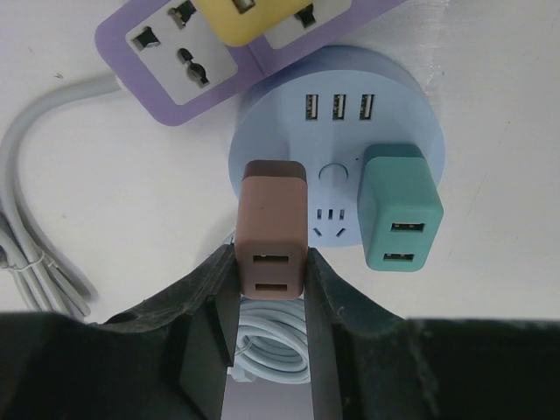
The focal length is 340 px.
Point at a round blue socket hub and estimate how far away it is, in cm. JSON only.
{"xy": [280, 122], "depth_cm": 15.7}
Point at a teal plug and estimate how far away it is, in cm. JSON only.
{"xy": [400, 210], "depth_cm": 12.9}
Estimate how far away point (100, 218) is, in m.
0.25
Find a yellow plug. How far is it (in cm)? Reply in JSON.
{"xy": [245, 17], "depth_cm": 8.5}
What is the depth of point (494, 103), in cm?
17.2
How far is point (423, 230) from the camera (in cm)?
13.4
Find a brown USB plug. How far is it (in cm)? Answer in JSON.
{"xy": [273, 223], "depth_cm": 12.4}
